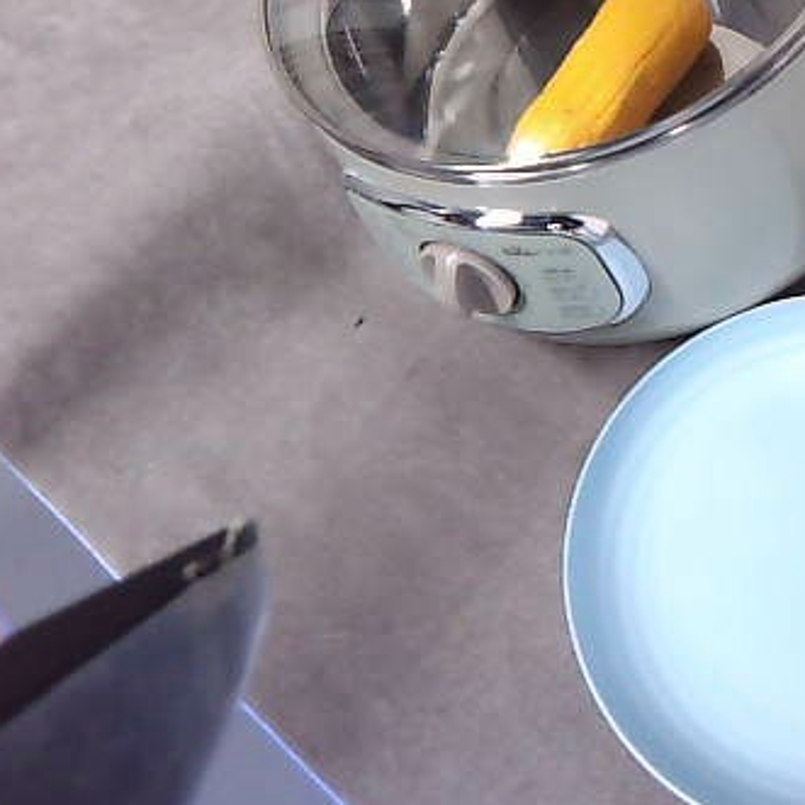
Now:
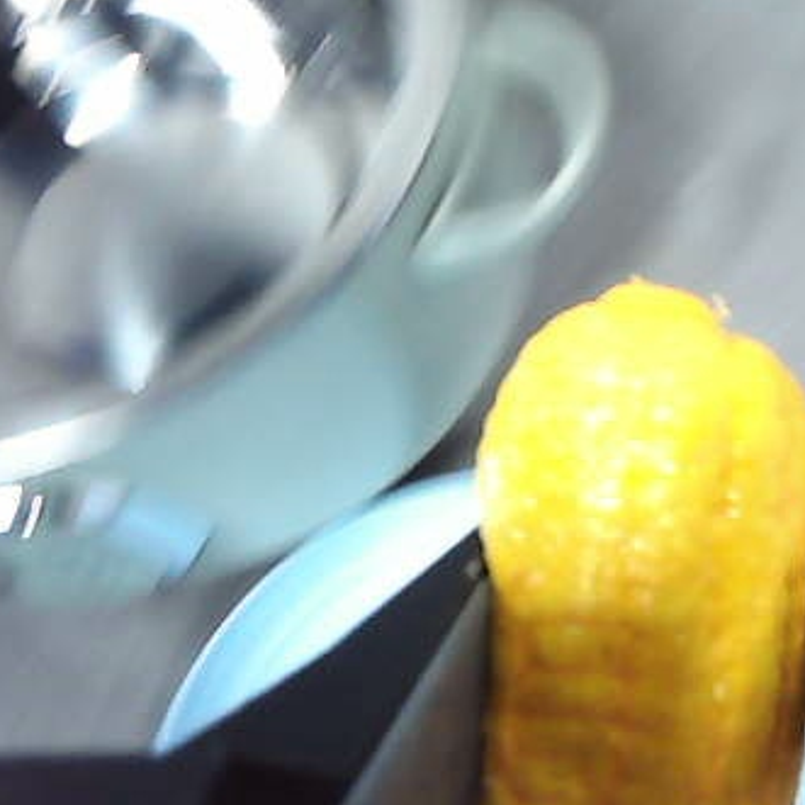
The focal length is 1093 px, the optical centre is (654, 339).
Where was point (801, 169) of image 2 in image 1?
out of view
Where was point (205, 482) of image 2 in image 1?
[659, 222]
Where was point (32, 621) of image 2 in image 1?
[503, 372]
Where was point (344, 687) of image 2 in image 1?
on the gripper
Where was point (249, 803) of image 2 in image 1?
on the gripper
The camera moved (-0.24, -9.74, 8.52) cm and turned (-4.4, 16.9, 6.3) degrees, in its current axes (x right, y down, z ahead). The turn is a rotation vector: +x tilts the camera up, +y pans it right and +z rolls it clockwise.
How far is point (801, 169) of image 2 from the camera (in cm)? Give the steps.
In image 1: out of view, so can't triangulate
Estimated depth ≈ 41.0 cm
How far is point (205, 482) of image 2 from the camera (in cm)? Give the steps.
In image 1: (659, 222)
Lens distortion: small
With the camera's turn undone = (659, 222) rotated by (4.4, -16.9, -6.3) degrees = (307, 147)
Parallax in y = 147 − 482 = -335 px
Pixels from centre = 147 − 339 = -192 px
Depth = (focal length × move down − pixels from centre × move ahead) / parallax = (1093 × (-9.74) − (-192) × 8.52) / (-335) = (-10645.82 − (-1635.84)) / (-335) = -9009.98 / (-335) = 26.9 cm
